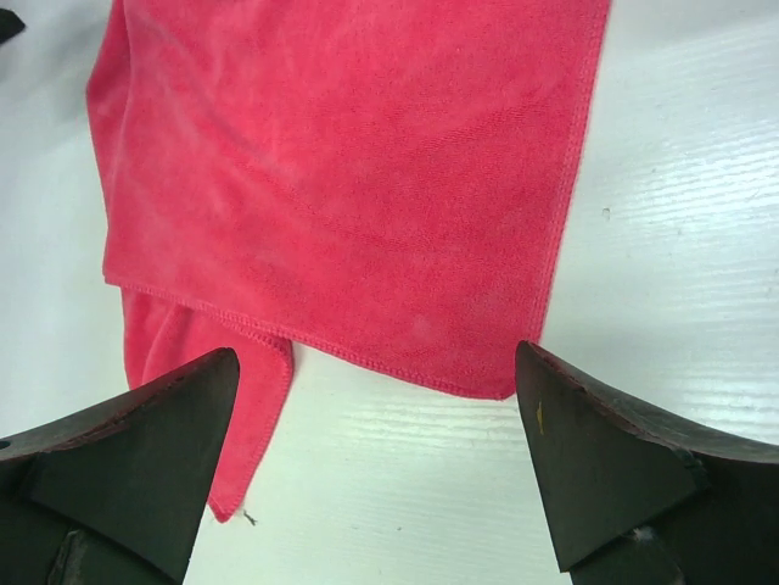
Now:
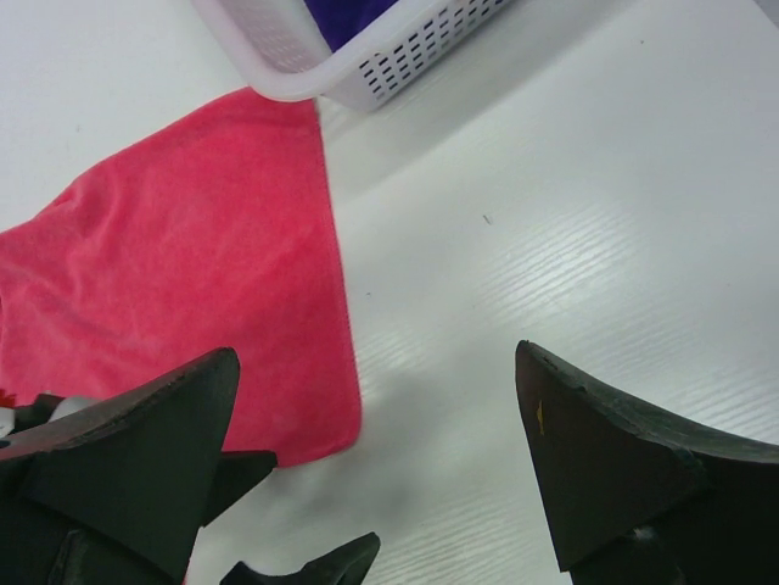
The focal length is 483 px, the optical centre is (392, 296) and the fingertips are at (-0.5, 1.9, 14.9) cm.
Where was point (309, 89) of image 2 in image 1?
out of view
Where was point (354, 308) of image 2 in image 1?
[575, 222]
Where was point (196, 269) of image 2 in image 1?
[368, 91]
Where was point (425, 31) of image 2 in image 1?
out of view
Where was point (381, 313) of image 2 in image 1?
[607, 246]
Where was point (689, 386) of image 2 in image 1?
out of view
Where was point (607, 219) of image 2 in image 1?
out of view
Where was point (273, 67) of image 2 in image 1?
out of view
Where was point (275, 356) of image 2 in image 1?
[442, 246]
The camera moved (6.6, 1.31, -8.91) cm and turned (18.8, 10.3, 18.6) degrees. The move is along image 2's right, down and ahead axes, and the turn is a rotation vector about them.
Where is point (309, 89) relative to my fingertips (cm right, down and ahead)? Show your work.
Same point in image 1: out of view, so can't triangulate
Depth: about 23.7 cm
Right of the camera = (x - centre x) * depth / focal length = (309 - 392) * 23.7 / 483 = -4.1 cm
Down from the camera = (y - centre y) * depth / focal length = (89 - 296) * 23.7 / 483 = -10.2 cm
Offset = (right, down, depth) - fingertips = (-4.1, -10.2, 23.7) - (-0.5, 1.9, 14.9) = (-3.6, -12.1, 8.8) cm
Between the fingers? no
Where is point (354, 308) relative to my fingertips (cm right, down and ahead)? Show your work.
Same point in image 1: (575, 222)
Lens distortion: small
Without the rotation = (575, 222) rotated by (-18.8, -10.3, -18.6) degrees = (474, 341)
Parallax in x = 474 - 354 = 120 px
Pixels from centre = 474 - 392 = 82 px
Depth = (focal length * move right - pixels from centre * move ahead) / parallax = (483 * 6.6 - 82 * (-8.91)) / 120 = (3187.8 - (-730.62)) / 120 = 3918.42 / 120 = 32.7 cm
Right of the camera = (x - centre x) * depth / focal length = (354 - 392) * 32.7 / 483 = -2.6 cm
Down from the camera = (y - centre y) * depth / focal length = (308 - 296) * 32.7 / 483 = 0.8 cm
Offset = (right, down, depth) - fingertips = (-2.6, 0.8, 32.7) - (-0.5, 1.9, 14.9) = (-2.1, -1.1, 17.8) cm
Between the fingers? no
